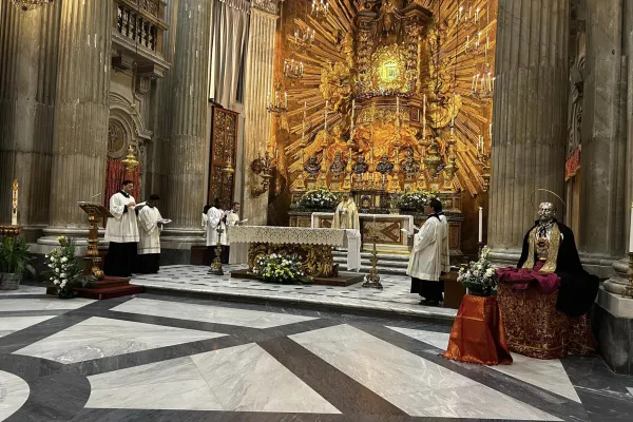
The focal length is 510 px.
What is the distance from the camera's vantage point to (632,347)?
15.2 feet

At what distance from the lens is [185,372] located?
4.20 m

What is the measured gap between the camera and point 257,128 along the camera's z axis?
16609 mm

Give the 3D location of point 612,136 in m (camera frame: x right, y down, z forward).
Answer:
(3.32, -0.83, 5.76)

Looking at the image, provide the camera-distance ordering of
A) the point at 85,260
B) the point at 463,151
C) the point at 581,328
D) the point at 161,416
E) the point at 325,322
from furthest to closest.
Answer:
1. the point at 463,151
2. the point at 85,260
3. the point at 325,322
4. the point at 581,328
5. the point at 161,416

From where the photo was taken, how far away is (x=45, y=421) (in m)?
3.12

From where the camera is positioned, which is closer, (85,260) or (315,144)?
(85,260)

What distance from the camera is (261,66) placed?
55.6ft

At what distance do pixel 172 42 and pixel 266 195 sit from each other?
18.1ft

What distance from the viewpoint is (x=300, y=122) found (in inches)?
710

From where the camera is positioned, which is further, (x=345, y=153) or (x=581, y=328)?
(x=345, y=153)

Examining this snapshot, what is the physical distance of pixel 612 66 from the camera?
5.82 meters

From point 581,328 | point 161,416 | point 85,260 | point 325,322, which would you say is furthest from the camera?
point 85,260

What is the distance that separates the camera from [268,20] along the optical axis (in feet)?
56.6

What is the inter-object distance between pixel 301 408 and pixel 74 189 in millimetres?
7460

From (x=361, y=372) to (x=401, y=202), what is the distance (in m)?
10.5

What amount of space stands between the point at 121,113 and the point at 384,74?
339 inches

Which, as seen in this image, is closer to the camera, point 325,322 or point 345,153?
point 325,322

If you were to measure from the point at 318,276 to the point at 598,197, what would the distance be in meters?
5.62

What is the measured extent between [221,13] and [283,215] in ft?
21.8

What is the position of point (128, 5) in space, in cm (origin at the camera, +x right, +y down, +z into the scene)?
(-433, -471, 1179)

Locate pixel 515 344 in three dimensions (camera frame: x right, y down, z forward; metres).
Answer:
(2.06, 1.38, 5.30)

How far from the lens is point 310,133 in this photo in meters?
17.9
